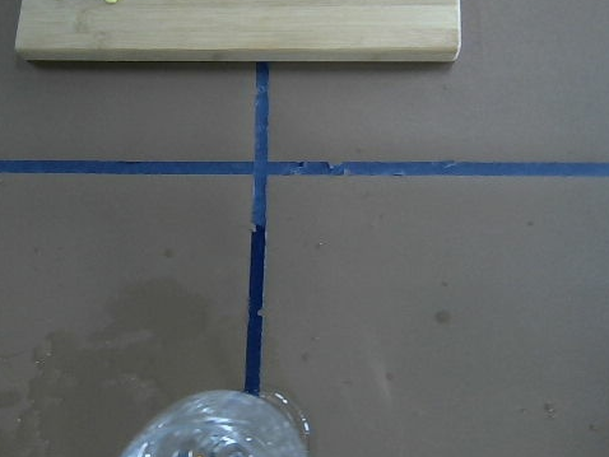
What is the depth value of the spot at column 286, row 36, in m? Just the number.
Answer: 0.427
Say the depth of the spot at column 468, row 365. Answer in m. Just the number.
Answer: 0.389
For this image, is the spot at column 386, row 337 less than 0.25 metres away from the camera? (yes/no)
Answer: No
Say the depth of the spot at column 219, row 192. Answer in m. Just the number.
Answer: 0.421
Tell me the distance from the camera to the spot at column 177, row 77. Answer in m. Just the number.
Answer: 0.442
Estimate how far from the lens the spot at column 417, row 60 is. Answer in m. Just the number.
Answer: 0.432
What is the distance between the camera and the spot at column 421, row 201, in m? Just the number.
Answer: 0.414
